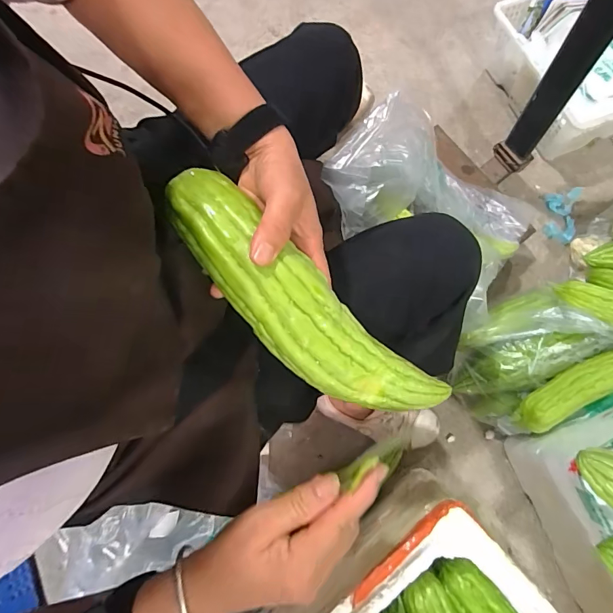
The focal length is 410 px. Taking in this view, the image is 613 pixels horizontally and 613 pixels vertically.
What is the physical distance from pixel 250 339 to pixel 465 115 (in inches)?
34.54

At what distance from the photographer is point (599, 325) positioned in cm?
59.9

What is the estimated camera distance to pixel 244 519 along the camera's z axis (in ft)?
1.032

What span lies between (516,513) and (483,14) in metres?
1.188

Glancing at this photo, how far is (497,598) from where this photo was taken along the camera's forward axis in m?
0.535

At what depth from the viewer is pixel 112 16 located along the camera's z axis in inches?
11.64

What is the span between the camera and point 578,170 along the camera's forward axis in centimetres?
84.7

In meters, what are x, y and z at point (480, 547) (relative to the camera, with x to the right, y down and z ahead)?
(0.195, 0.256, 0.459)

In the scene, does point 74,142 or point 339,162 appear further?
point 339,162

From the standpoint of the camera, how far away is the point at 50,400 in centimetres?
20.6

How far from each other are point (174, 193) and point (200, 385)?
150 mm

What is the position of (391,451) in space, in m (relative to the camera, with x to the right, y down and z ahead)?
(0.155, 0.240, 0.728)

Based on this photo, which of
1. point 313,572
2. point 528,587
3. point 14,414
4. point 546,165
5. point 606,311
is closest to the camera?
point 14,414

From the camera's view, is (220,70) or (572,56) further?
(572,56)

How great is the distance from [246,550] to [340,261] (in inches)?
9.70

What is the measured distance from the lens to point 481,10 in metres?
0.953

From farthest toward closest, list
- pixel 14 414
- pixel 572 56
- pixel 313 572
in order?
pixel 572 56
pixel 313 572
pixel 14 414

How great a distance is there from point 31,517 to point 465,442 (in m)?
0.721

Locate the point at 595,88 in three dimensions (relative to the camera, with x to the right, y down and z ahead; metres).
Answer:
(0.664, -0.501, 0.779)

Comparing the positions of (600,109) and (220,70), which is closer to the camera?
(220,70)

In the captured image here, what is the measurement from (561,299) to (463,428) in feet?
1.001

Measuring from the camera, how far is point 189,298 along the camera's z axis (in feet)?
1.181

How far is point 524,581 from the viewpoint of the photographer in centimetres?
45.3
